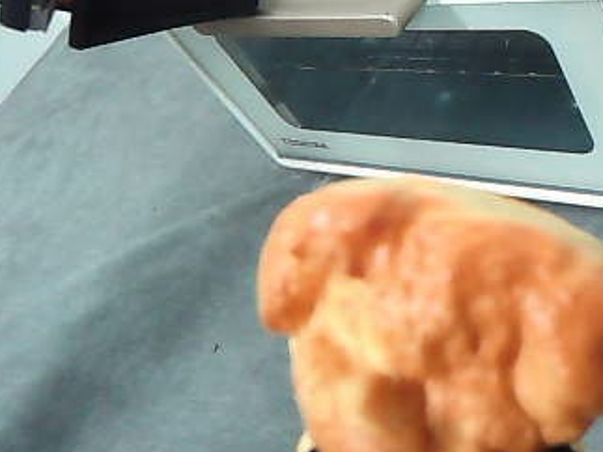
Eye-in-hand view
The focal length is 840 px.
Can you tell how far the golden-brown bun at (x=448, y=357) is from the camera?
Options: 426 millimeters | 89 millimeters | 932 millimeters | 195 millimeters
89 millimeters
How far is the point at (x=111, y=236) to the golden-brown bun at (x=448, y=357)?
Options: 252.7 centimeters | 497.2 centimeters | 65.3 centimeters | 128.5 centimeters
65.3 centimeters
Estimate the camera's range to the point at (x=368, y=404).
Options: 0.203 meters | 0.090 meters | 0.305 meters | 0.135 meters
0.090 meters
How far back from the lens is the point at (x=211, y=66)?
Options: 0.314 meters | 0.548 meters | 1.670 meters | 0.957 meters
0.548 meters
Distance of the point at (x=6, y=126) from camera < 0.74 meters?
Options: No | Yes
No
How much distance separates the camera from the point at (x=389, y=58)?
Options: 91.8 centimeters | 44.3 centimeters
44.3 centimeters
